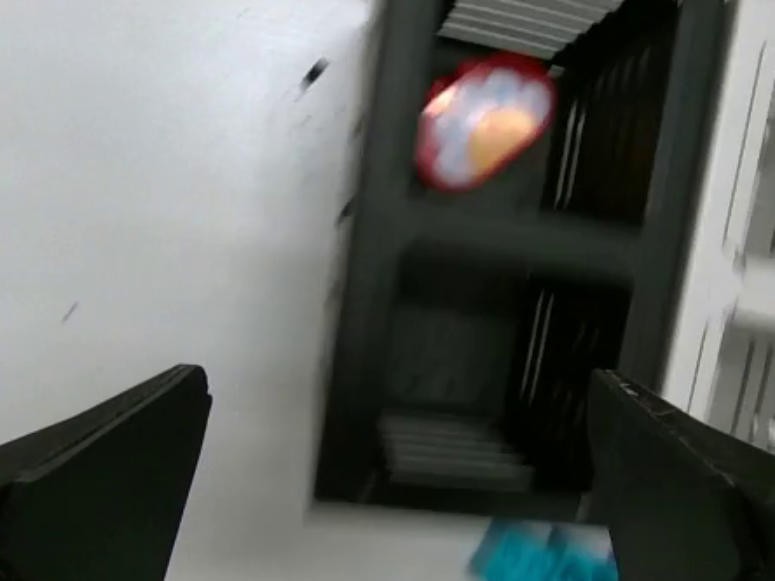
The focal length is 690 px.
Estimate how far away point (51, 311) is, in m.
0.316
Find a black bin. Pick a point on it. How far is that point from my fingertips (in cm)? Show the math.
Where the fingertips would meet: pixel (393, 383), depth ~ 14.9 cm
Black bin: pixel (487, 295), depth ~ 32.6 cm
Forward = object depth - fingertip depth = 32.6 - 14.9 = 17.7 cm
Right of the fingertips ~ 3.8 cm
Down from the fingertips ~ -2.2 cm
Distance = sqrt(forward**2 + right**2 + down**2) = sqrt(17.7**2 + 3.8**2 + (-2.2)**2) = 18.2 cm
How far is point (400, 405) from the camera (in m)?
0.323
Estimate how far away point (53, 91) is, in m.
0.305
